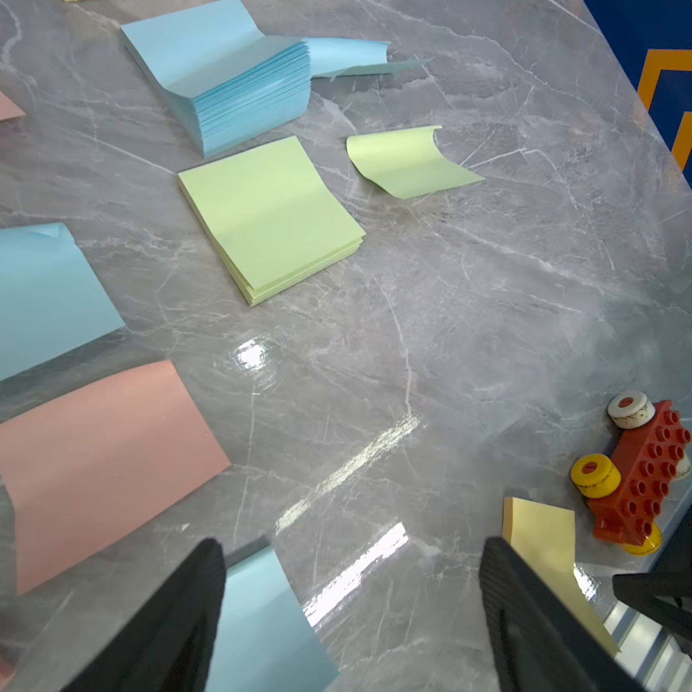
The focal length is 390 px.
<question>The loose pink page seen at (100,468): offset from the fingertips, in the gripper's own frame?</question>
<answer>left by 0.112 m; down by 0.036 m; forward by 0.066 m</answer>
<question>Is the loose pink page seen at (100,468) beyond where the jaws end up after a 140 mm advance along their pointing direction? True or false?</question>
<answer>false</answer>
